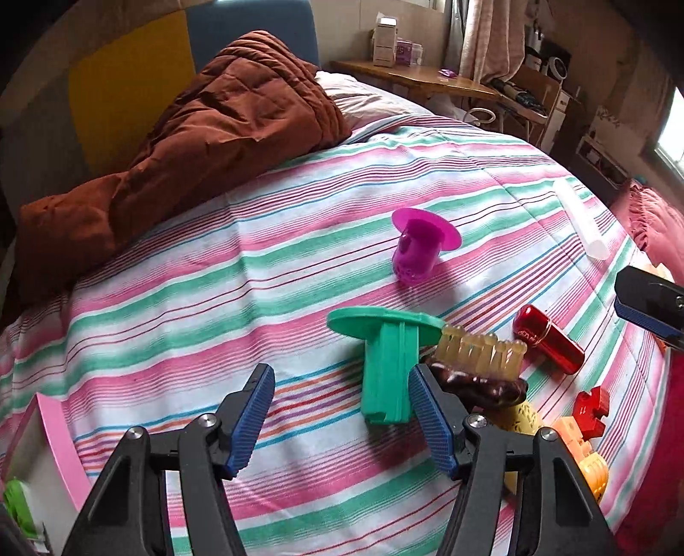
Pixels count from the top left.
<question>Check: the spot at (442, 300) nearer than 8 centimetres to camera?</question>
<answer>nope</answer>
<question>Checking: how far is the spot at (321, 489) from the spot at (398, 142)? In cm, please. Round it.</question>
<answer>Straight line: 39 centimetres.</answer>
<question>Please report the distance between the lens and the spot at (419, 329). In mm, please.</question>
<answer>136 millimetres from the camera.</answer>
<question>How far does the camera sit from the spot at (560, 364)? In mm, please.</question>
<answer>141 millimetres from the camera.</answer>
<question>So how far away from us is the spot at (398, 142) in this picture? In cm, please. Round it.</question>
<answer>33 centimetres.</answer>
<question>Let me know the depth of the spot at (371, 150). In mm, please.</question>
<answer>The depth is 307 millimetres.</answer>
